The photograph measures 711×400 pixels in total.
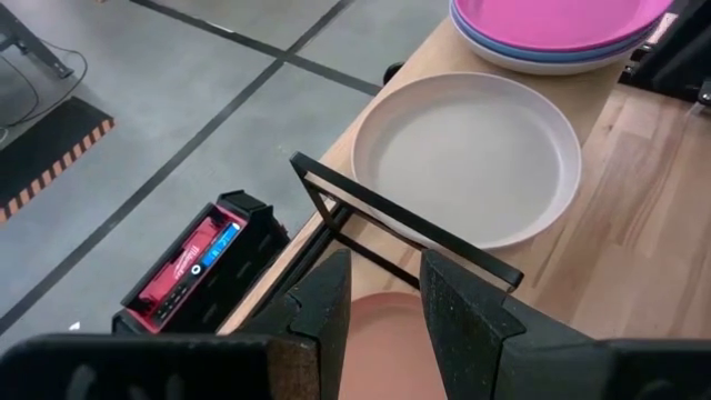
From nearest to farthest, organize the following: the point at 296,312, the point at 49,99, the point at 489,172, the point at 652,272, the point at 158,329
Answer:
the point at 296,312 → the point at 489,172 → the point at 652,272 → the point at 158,329 → the point at 49,99

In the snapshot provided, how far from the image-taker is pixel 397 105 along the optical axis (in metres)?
0.362

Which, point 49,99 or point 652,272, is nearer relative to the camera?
point 652,272

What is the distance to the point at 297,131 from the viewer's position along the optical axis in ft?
5.803

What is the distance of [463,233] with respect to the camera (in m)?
0.283

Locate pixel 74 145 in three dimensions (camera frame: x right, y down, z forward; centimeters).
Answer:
(-155.4, -31.9, 195.4)

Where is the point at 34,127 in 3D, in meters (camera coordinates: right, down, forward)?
(-1.893, -0.445, 2.086)

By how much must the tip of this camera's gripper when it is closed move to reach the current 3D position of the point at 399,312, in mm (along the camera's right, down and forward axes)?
(37, 104, 293)

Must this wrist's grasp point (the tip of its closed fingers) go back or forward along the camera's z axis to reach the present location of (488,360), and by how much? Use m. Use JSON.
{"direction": "back", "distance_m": 0.045}

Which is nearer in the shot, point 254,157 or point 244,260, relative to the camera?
point 244,260

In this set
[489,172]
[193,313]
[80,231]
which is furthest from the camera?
[80,231]

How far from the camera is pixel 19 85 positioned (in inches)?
91.92

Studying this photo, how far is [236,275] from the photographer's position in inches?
42.43

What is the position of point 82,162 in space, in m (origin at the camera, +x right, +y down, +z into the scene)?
(-1.467, -0.215, 1.898)

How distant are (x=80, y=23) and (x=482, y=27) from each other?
3.415 meters

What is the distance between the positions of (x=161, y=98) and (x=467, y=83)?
2.187 m

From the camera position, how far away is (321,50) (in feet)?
6.850

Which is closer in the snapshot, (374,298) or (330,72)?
(374,298)

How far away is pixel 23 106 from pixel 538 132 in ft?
9.754

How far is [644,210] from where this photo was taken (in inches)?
16.68

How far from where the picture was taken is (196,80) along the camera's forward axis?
2120 millimetres

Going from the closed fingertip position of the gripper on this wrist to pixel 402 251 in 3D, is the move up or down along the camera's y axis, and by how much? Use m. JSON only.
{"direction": "down", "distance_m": 0.041}

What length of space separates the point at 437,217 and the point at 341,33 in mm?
2120

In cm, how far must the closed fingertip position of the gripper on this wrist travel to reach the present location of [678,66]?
22.9

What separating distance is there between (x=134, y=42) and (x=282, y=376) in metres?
3.061

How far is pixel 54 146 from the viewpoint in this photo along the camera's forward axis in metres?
1.971

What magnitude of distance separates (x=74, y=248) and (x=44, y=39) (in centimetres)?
201.2
